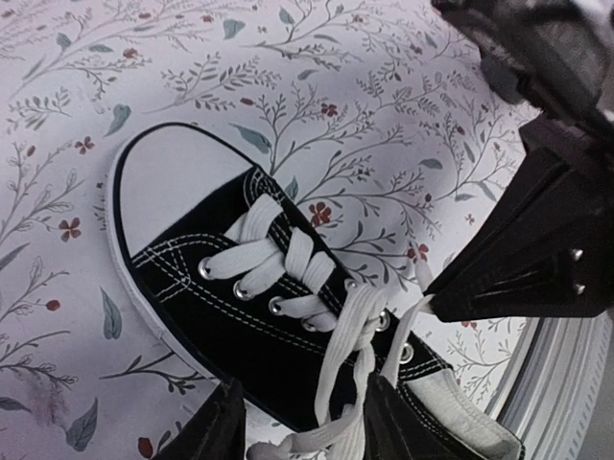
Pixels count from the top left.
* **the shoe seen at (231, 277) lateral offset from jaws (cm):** 3 to the left
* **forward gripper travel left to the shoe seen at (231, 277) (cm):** 5
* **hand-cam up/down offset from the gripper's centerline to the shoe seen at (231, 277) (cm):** 1 up
